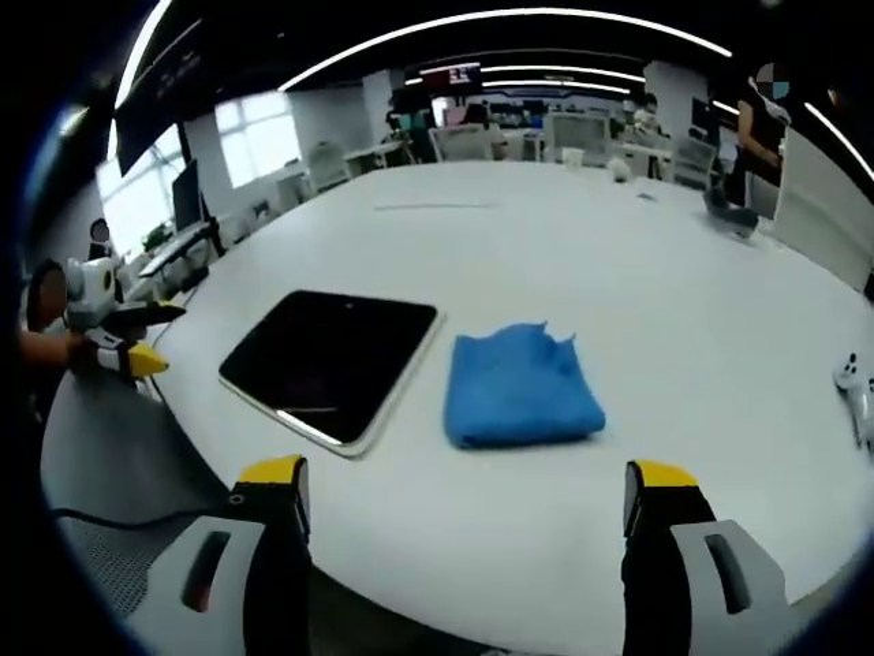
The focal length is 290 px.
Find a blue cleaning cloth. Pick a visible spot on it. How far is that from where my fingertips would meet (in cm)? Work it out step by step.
Where the fingertips would meet: pixel (476, 450), depth ≈ 12.8 cm
Blue cleaning cloth: pixel (516, 392), depth ≈ 17.9 cm
Ahead = object depth − fingertip depth = 17.9 − 12.8 = 5.1 cm
Right of the fingertips ≈ 3.0 cm
Down from the fingertips ≈ -1.7 cm
Total distance = √(ahead² + right² + down²) = √(5.1² + 3.0² + (-1.7)²) = 6.2 cm
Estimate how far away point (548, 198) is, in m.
0.546
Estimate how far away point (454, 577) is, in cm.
11.4
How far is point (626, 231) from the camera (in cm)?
40.3
